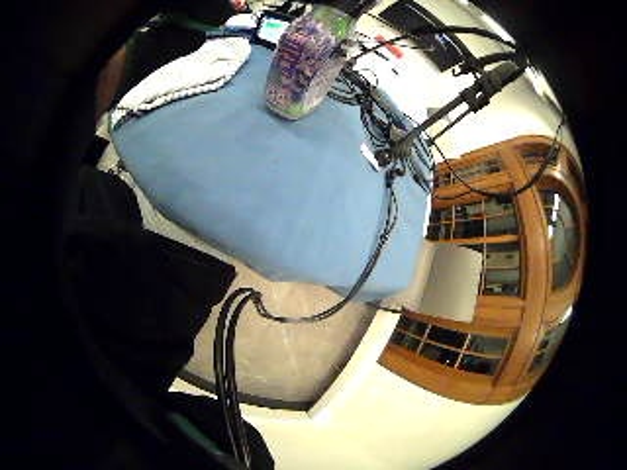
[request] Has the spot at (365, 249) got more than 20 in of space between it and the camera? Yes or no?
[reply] no
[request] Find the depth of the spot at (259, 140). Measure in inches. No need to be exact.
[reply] 6
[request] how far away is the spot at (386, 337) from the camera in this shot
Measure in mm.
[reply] 933
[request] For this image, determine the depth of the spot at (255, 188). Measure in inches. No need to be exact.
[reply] 6
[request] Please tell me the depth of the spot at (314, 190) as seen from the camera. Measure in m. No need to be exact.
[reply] 0.19
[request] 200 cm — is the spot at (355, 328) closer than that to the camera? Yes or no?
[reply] yes
